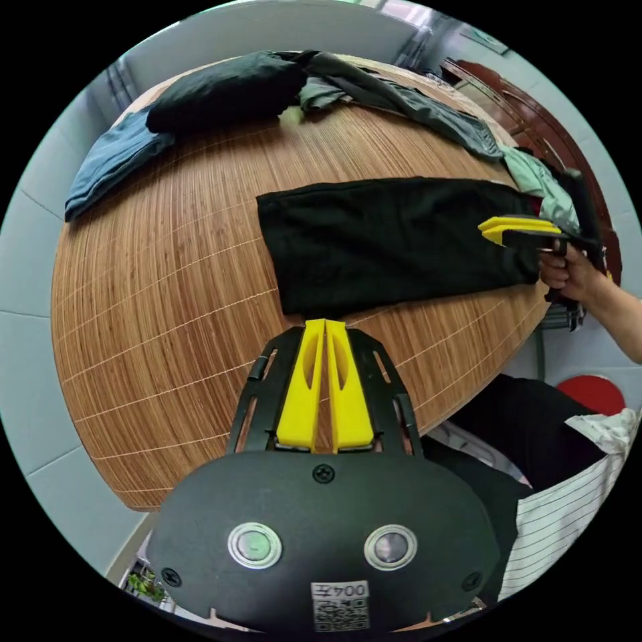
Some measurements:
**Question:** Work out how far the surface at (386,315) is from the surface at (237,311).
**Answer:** 14.2 cm

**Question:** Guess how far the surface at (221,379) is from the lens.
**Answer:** 15.4 cm

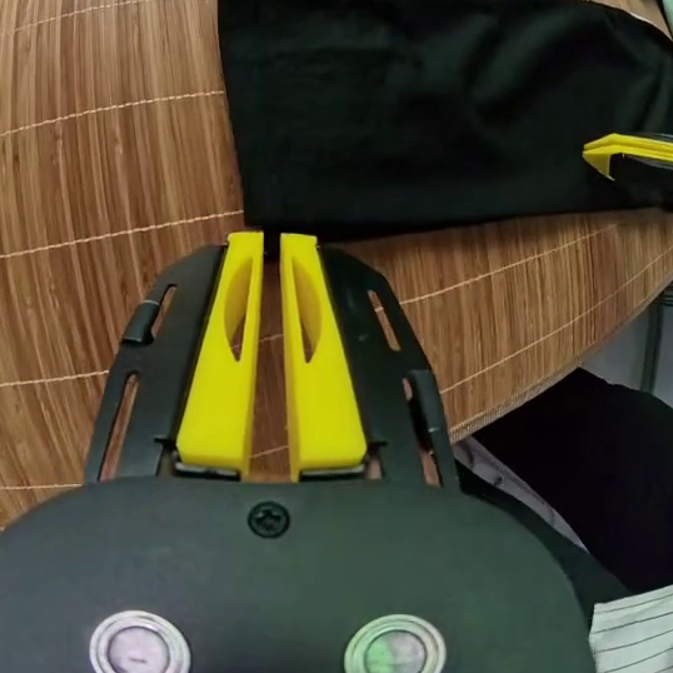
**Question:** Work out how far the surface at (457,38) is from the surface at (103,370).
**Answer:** 25.6 cm

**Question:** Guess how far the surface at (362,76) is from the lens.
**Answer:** 13.9 cm

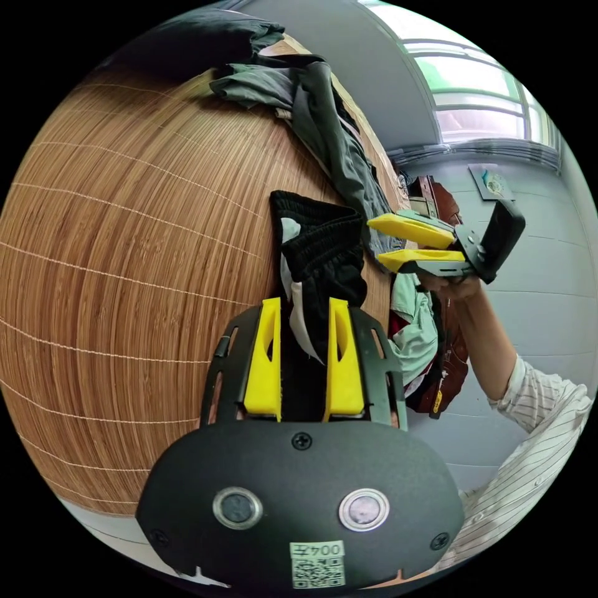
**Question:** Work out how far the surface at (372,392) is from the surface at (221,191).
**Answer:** 19.3 cm

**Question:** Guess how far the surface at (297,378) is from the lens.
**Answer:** 21.1 cm

